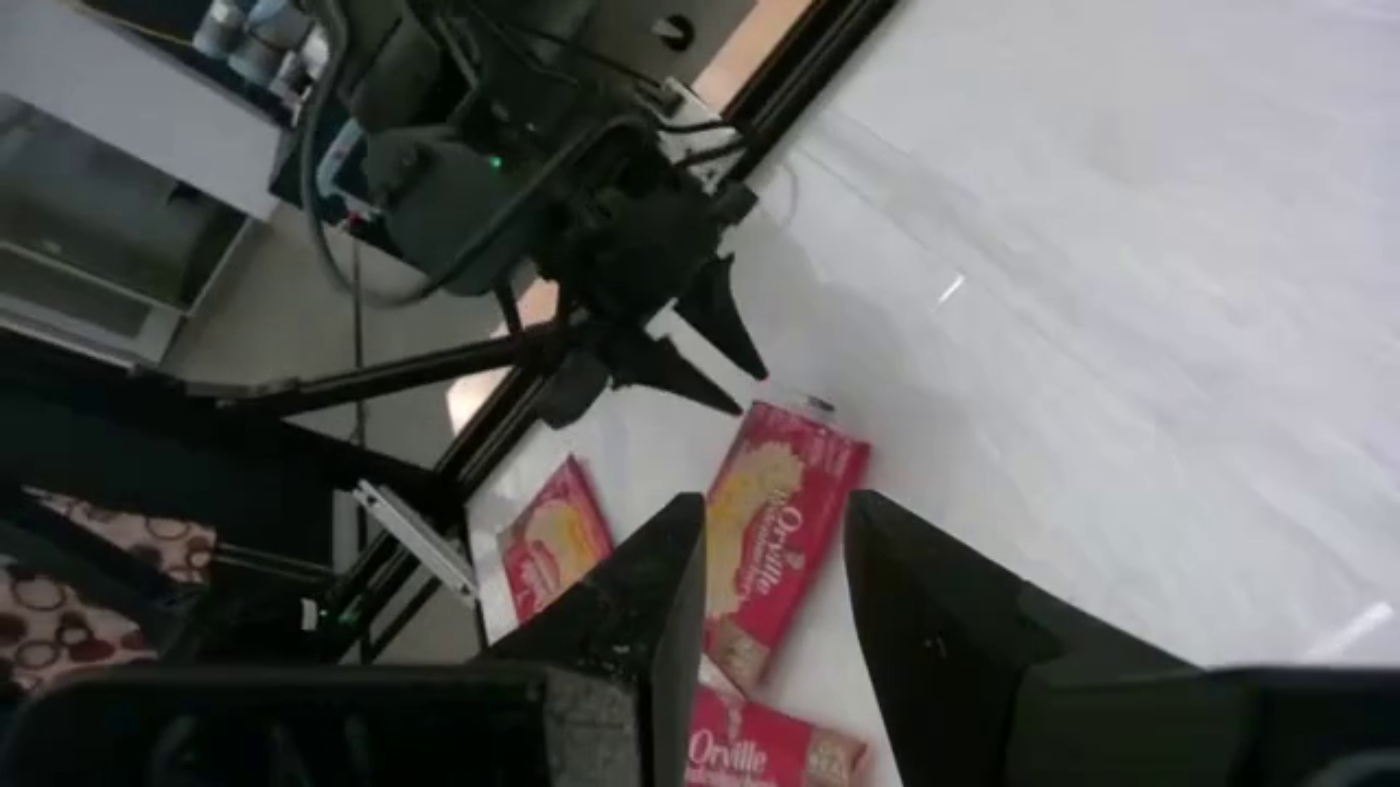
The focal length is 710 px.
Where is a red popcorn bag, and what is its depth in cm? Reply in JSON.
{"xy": [795, 462], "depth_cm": 43.1}
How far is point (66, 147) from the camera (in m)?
4.17
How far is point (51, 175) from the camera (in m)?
4.23
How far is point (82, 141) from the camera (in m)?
4.17
